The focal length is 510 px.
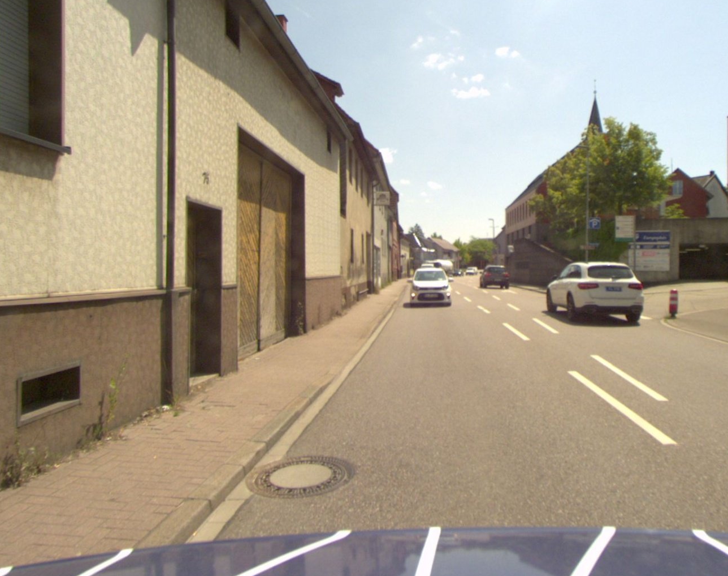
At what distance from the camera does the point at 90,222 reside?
4497mm

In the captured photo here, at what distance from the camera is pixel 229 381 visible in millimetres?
7270

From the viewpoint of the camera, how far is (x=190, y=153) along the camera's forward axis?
604 centimetres

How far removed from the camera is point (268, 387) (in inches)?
284

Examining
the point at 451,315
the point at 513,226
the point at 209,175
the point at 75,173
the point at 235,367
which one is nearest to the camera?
the point at 75,173

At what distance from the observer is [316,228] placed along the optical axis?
12265 mm

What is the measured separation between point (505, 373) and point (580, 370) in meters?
1.25

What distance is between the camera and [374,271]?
2692 centimetres

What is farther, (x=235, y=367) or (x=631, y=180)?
(x=631, y=180)

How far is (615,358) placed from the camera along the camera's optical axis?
9160mm

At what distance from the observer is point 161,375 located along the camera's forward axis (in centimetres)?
542

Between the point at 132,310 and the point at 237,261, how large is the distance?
3.39 metres

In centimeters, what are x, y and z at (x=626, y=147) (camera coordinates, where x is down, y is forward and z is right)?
(-870, 2965, 1642)

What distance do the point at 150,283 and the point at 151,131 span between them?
1473 millimetres

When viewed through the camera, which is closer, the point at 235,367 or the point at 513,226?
the point at 235,367

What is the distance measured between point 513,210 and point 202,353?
61604 mm

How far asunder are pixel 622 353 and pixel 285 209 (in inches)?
292

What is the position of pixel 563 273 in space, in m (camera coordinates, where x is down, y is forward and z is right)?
(-0.98, 32.77, 13.46)

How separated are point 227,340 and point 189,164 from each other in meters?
2.34

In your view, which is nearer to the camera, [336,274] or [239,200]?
[239,200]

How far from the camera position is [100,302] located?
4.64m

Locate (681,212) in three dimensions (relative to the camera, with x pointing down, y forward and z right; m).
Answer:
(-9.37, 58.84, 39.84)

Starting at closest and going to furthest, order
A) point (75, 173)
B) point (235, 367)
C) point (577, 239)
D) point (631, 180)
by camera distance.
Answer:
point (75, 173) < point (235, 367) < point (631, 180) < point (577, 239)
